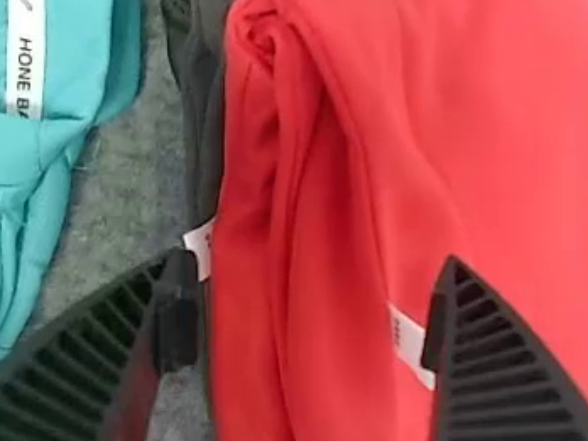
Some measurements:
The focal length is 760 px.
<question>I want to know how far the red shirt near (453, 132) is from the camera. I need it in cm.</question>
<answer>I'd say 19.8 cm.</answer>
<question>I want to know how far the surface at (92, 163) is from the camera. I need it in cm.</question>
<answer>I'd say 21.1 cm.</answer>
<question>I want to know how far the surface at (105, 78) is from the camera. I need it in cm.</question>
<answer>I'd say 19.8 cm.</answer>
